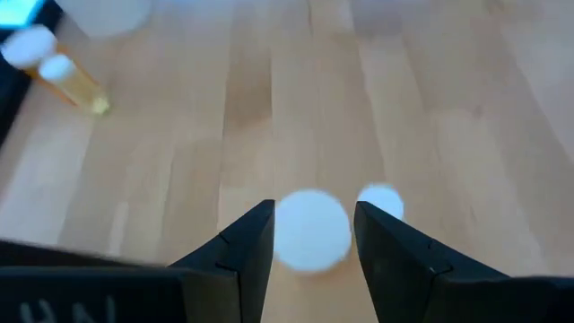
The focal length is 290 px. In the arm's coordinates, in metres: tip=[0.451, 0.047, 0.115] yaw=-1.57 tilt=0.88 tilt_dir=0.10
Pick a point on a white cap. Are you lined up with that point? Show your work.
White cap: at (312, 235)
Going straight down, the gripper lands at: (321, 247)
Offset right in the picture: about -0.004 m
Offset up in the picture: about 0.007 m
Picture right, in the arm's axes = (cos(yaw), sin(yaw)) = (cos(-1.57), sin(-1.57)) = (0.001, -1.000)
Picture up, in the arm's axes = (-sin(yaw), cos(yaw)) = (1.000, 0.001)
Move = offset right * picture right + offset up * picture up = -0.004 * (0.001, -1.000) + 0.007 * (1.000, 0.001) = (0.007, 0.004) m
New position = tip + move = (0.451, 0.047) + (0.007, 0.004) = (0.458, 0.051) m
Distance to move = sqrt(0.007^2 + 0.004^2) = 0.008 m
Lined up (within 0.02 m)? 0.008 < 0.02, so yes
